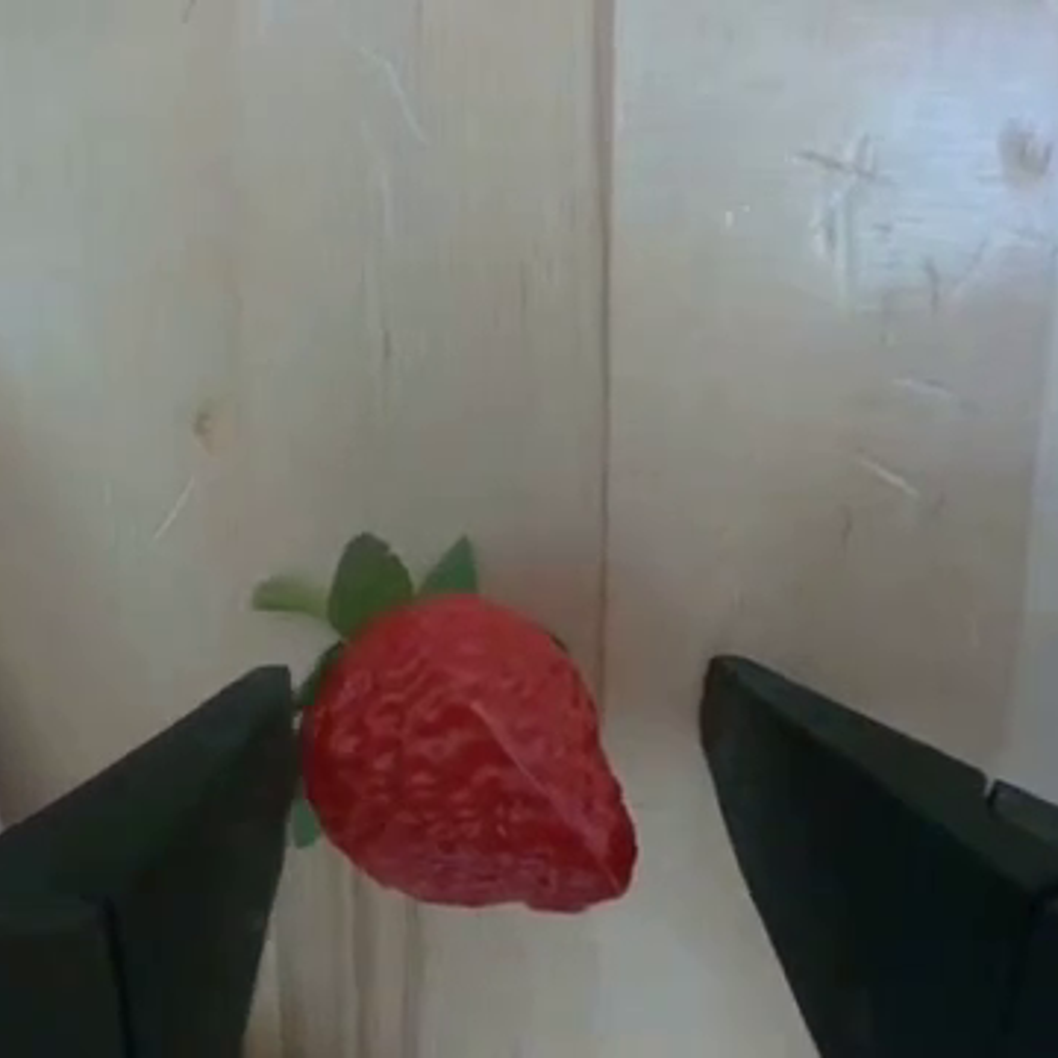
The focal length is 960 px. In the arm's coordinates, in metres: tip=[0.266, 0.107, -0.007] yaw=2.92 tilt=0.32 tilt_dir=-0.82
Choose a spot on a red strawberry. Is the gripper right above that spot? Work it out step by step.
Red strawberry: pixel (454, 753)
Spot straight below the gripper: (505, 698)
Error right in the picture: about 0.000 m
Error up in the picture: about 0.001 m
Picture right, in the arm's axes = (cos(yaw), sin(yaw)) = (cos(2.92), sin(2.92)) = (-0.976, 0.220)
Picture up, in the arm's axes = (-sin(yaw), cos(yaw)) = (-0.220, -0.976)
Move = error right * picture right + error up * picture up = 0.000 * (-0.976, 0.220) + 0.001 * (-0.220, -0.976) = (0.000, -0.001) m
New position = tip + move = (0.266, 0.107) + (0.000, -0.001) = (0.266, 0.106) m
Length of the move = sqrt(0.000^2 + (-0.001)^2) = 0.001 m
Lined up (within 0.02 m)? 0.001 < 0.02, so yes
